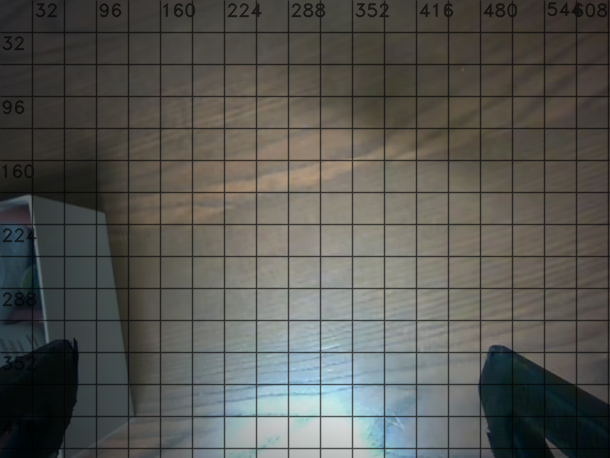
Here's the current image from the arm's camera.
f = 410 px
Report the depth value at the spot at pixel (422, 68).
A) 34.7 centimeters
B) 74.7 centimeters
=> A) 34.7 centimeters
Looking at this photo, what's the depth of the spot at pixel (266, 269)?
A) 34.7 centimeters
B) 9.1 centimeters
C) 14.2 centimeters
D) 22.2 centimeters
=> A) 34.7 centimeters
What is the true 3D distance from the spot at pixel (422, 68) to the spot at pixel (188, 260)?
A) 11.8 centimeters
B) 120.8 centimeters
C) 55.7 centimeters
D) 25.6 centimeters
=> D) 25.6 centimeters
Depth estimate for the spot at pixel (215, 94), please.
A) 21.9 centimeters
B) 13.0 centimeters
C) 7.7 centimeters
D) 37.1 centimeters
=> D) 37.1 centimeters
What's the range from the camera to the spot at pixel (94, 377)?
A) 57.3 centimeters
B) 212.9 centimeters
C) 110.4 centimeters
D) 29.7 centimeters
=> D) 29.7 centimeters
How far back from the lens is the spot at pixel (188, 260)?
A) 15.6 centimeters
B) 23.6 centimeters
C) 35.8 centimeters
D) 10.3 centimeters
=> C) 35.8 centimeters
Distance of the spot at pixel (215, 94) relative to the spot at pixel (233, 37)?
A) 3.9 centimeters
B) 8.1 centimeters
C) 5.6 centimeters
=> C) 5.6 centimeters
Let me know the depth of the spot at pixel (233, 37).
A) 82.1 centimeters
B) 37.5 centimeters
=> B) 37.5 centimeters
